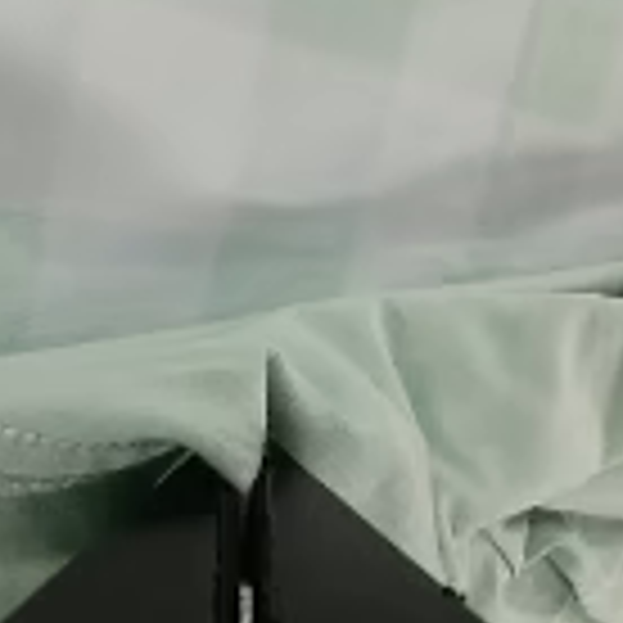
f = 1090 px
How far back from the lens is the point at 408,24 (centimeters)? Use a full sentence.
By my estimate, the point at 408,24 is 23.4 centimetres from the camera.

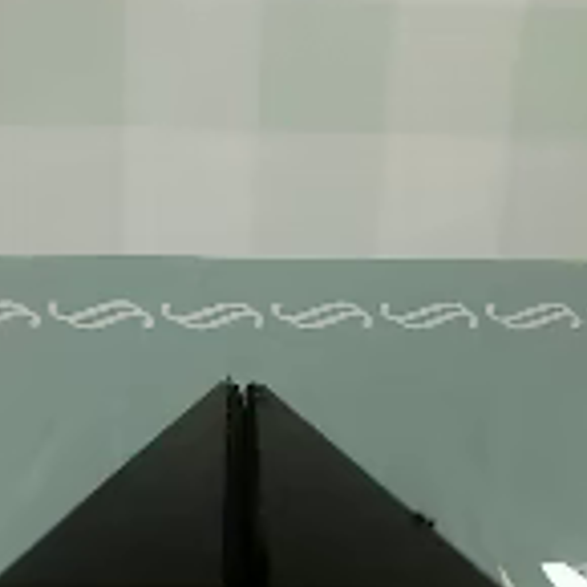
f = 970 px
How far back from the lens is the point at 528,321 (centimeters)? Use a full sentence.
By my estimate, the point at 528,321 is 32.2 centimetres from the camera.

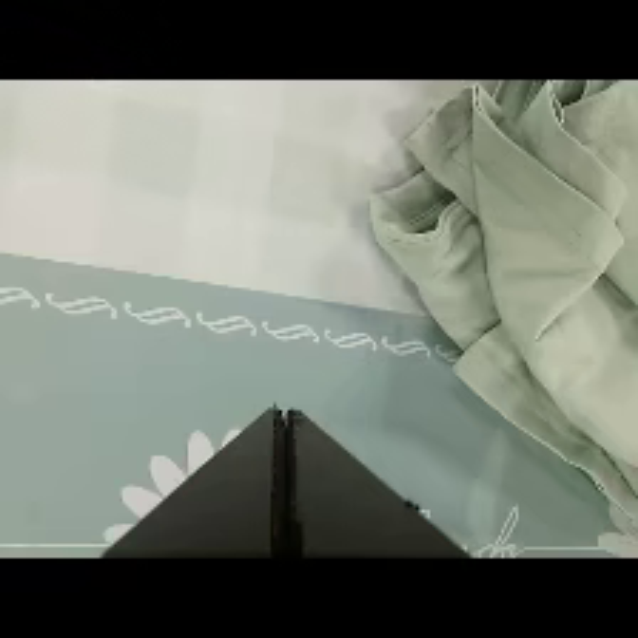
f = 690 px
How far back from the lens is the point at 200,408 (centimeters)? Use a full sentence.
By my estimate, the point at 200,408 is 33.9 centimetres from the camera.

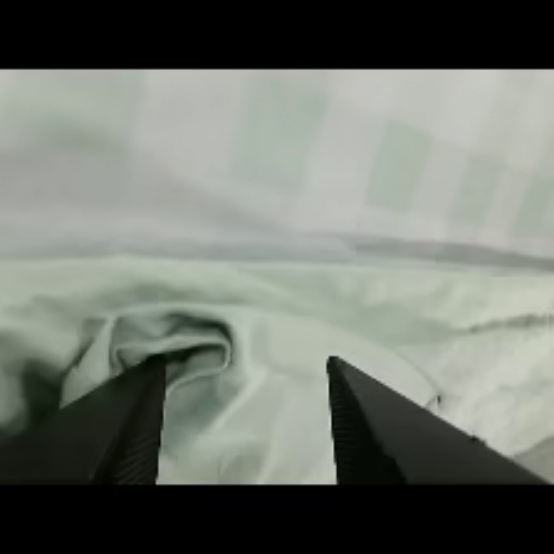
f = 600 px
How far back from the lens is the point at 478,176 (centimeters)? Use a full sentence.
By my estimate, the point at 478,176 is 32.4 centimetres from the camera.

